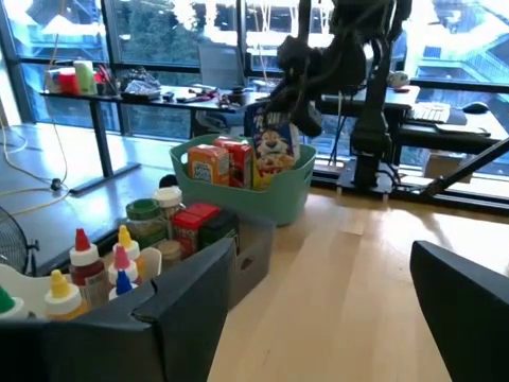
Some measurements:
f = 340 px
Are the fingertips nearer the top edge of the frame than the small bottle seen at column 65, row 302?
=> Yes.
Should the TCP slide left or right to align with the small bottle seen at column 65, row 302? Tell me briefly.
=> Left!
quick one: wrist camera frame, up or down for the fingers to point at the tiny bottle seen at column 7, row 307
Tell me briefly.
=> In the picture, down.
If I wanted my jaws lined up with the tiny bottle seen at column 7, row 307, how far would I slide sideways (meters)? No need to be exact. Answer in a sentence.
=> I'd say 0.25 m left.
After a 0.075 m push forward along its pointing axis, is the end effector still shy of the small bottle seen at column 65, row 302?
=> Yes.
